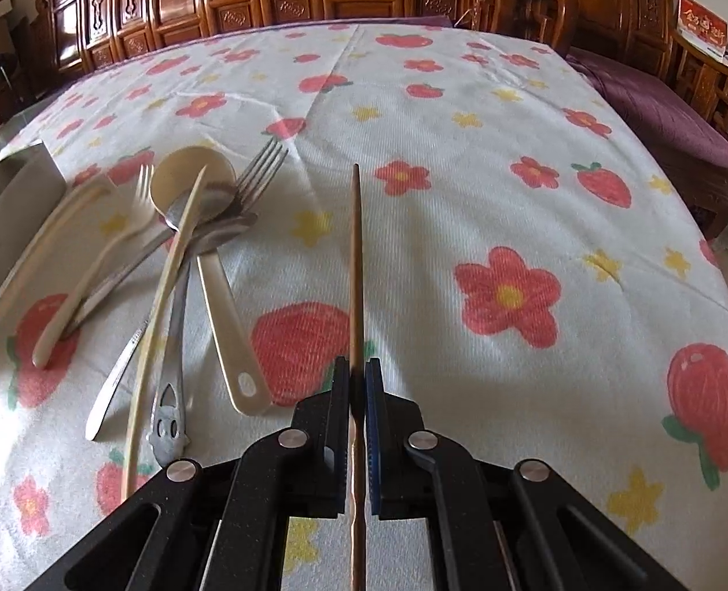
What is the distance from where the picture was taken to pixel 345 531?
105 mm

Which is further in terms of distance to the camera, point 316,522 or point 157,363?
point 157,363

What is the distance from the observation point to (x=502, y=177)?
0.209m

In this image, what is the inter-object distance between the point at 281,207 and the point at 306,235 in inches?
1.13

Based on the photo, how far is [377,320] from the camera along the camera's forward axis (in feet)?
0.505

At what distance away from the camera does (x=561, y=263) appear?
6.63 inches

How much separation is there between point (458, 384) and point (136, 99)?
0.493 m

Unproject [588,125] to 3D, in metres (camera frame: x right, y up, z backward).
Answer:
(0.215, 0.159, -0.261)

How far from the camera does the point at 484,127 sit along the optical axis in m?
0.247

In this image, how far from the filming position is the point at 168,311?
0.156 metres

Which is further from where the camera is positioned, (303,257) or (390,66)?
(390,66)

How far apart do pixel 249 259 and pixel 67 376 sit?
0.123 m

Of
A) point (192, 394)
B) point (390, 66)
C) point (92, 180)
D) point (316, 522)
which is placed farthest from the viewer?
point (390, 66)

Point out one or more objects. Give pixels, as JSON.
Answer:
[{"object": "brown chopstick", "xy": [356, 262]}]

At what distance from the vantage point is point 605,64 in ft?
2.240

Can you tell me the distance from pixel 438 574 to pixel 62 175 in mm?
385

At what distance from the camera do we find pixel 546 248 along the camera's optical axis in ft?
0.572

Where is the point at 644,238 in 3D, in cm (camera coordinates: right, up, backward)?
(18.5, 3.5, -17.9)
